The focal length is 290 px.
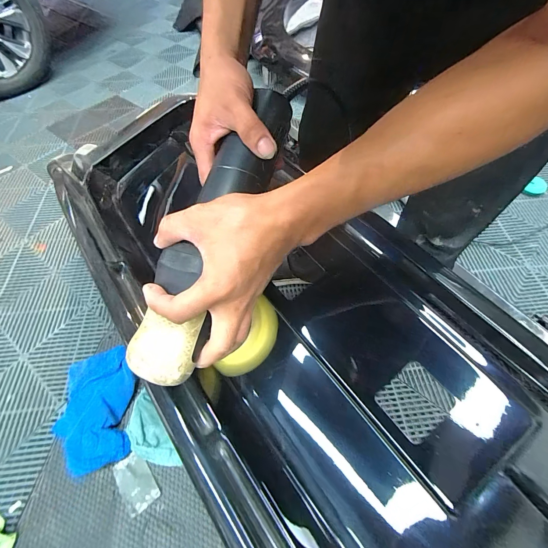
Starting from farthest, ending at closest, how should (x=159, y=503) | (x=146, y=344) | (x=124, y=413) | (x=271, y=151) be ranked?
(x=124, y=413) > (x=159, y=503) > (x=271, y=151) > (x=146, y=344)

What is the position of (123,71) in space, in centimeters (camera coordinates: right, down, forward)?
(-80.9, -109.3, 157.0)

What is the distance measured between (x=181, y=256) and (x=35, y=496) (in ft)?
2.473

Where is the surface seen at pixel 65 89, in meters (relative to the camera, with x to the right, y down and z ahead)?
(-1.050, -0.931, 1.467)

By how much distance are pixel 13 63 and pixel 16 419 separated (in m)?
1.590

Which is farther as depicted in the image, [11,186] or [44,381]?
[11,186]

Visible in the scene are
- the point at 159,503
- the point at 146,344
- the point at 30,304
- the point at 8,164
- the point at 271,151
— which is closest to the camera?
the point at 146,344

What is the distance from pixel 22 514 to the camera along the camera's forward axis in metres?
0.610

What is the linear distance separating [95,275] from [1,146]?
1.387 meters

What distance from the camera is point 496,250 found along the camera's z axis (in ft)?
3.275

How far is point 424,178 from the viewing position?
233 mm

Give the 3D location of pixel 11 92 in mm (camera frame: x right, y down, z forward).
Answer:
(-1275, -880, 1413)

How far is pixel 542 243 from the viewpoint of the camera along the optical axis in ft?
3.285

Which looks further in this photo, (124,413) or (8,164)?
(8,164)

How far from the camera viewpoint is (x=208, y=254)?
22.3 centimetres

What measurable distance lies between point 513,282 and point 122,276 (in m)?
1.122

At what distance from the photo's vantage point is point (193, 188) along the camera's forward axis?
61.9cm

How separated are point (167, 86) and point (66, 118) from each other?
0.508m

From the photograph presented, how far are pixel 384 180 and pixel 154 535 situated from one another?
77.3cm

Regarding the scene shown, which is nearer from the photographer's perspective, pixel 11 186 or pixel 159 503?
pixel 159 503

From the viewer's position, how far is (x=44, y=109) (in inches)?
53.13

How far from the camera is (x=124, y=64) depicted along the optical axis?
5.365ft

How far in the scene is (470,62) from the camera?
0.695ft
